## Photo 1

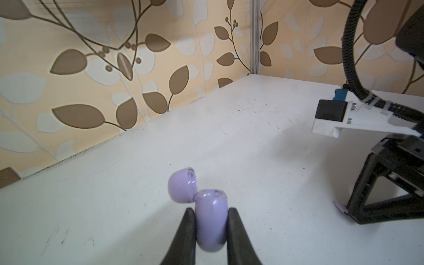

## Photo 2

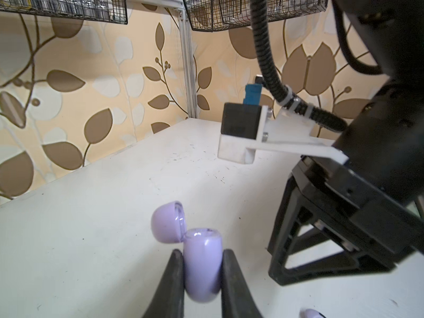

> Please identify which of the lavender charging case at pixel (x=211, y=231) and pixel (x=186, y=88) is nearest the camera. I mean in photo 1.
lavender charging case at pixel (x=211, y=231)
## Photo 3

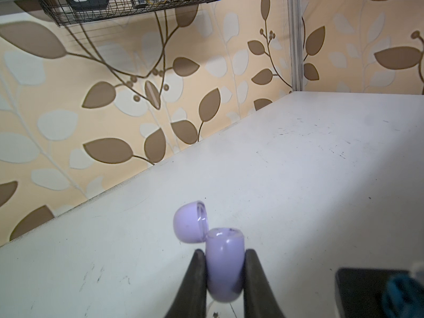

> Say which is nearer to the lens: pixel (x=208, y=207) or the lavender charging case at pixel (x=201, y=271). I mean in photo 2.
lavender charging case at pixel (x=201, y=271)
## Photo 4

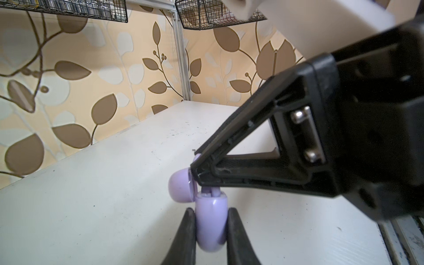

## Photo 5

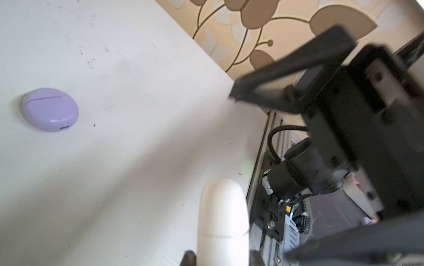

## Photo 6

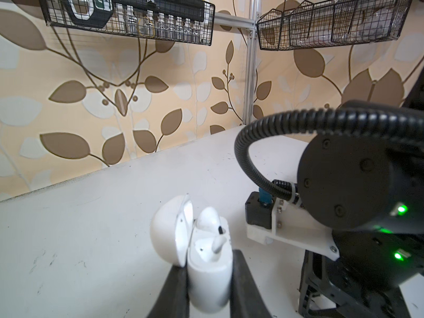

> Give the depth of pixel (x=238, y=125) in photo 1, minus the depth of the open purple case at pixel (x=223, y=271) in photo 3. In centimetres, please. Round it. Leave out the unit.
33
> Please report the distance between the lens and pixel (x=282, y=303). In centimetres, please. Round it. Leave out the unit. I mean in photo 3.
18
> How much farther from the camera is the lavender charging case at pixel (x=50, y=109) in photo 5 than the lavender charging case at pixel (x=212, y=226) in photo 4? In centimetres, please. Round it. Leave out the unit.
16
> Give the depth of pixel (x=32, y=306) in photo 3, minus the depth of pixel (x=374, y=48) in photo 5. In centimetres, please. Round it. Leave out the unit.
15
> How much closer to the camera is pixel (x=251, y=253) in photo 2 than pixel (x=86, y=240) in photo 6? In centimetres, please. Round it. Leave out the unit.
6
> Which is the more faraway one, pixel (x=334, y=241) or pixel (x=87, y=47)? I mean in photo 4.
pixel (x=87, y=47)
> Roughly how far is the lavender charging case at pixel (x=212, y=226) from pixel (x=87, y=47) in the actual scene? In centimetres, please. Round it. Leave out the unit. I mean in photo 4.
62
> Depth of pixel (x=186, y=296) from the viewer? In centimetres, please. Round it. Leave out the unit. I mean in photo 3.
7
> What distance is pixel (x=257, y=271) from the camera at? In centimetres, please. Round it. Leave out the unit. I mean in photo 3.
8
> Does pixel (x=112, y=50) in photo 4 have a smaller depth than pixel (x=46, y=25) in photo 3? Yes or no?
no
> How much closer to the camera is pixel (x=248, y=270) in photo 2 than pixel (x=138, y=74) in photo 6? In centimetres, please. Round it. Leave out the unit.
32
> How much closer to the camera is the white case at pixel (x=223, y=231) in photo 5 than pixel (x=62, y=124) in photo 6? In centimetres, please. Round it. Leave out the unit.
40
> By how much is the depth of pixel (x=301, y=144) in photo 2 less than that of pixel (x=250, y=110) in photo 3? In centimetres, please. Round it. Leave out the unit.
58
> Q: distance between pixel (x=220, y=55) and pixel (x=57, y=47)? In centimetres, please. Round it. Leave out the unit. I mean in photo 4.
57
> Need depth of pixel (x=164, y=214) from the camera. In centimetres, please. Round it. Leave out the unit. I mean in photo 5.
27
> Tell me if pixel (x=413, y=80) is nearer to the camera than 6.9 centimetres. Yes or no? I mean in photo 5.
no
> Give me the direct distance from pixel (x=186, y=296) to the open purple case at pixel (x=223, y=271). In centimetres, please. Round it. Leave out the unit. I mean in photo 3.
2
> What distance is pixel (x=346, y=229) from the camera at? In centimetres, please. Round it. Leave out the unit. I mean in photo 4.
22
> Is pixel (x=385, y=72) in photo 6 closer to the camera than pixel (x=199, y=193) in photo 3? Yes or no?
no
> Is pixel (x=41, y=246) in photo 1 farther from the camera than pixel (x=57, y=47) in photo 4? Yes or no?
no
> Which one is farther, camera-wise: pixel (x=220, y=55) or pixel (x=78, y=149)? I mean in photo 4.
pixel (x=220, y=55)
